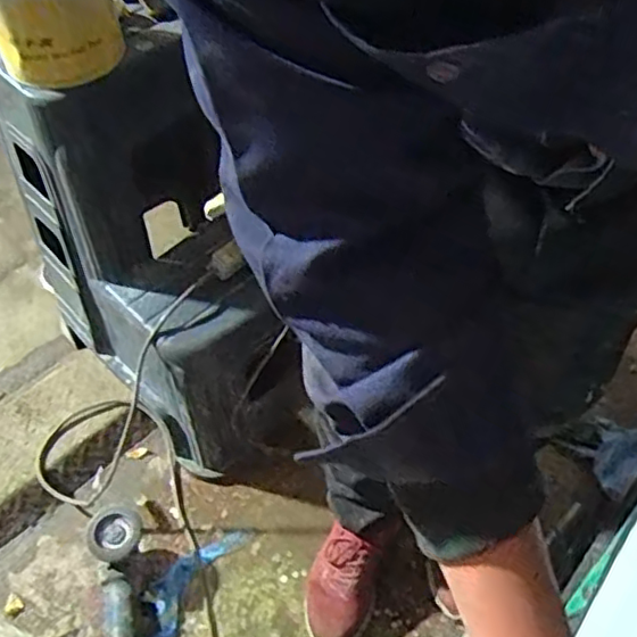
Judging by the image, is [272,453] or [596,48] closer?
[596,48]

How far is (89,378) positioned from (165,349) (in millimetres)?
366

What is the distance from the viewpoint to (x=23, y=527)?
1.20 metres

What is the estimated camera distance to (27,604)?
112.9 centimetres

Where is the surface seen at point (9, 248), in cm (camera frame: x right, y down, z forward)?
(-72.9, -16.5, 161.5)

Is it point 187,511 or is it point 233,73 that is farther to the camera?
point 187,511

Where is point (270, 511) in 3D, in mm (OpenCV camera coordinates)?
(-85, 338, 1223)

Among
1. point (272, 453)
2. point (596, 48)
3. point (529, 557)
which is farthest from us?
point (272, 453)

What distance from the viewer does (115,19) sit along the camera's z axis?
0.92 metres

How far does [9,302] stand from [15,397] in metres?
0.28

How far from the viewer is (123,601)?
3.555 ft

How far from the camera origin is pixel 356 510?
103.9 cm

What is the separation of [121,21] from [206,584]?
87.8 centimetres

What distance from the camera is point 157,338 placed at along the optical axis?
1047 mm

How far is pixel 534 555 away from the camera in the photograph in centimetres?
35.5

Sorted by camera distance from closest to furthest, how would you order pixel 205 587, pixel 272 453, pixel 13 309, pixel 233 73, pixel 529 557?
pixel 233 73, pixel 529 557, pixel 205 587, pixel 272 453, pixel 13 309

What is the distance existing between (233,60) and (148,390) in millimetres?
970

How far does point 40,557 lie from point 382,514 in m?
0.59

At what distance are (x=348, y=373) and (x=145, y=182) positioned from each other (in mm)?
856

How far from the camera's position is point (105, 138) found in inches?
39.32

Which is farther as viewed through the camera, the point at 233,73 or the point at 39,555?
the point at 39,555

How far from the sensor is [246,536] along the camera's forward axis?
119.4 centimetres

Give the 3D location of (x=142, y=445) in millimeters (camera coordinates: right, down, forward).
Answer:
(-329, 237, 1298)
